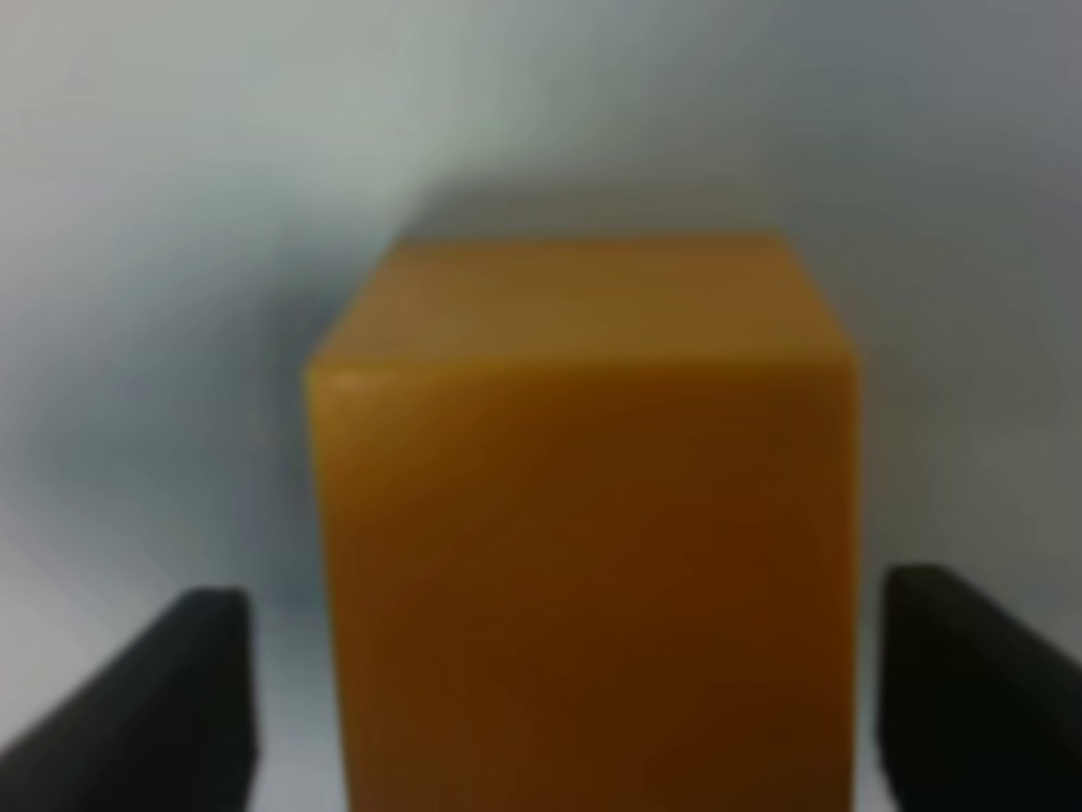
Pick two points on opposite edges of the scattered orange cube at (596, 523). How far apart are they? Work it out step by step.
True size ≈ 4.5 cm
Edge pixels: (322, 523), (858, 523)
Size in pixels = 858 - 322 = 536 px
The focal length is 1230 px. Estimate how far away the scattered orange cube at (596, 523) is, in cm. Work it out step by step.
Depth = focal length · true size / size in pixels = 1230 · 4.5 / 536 = 10.3 cm
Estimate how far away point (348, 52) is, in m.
0.123
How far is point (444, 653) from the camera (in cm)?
10.8
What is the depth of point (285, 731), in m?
0.150
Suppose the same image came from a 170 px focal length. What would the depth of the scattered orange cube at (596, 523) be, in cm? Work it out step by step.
Depth = focal length · true size / size in pixels = 170 · 4.5 / 536 = 1.4 cm
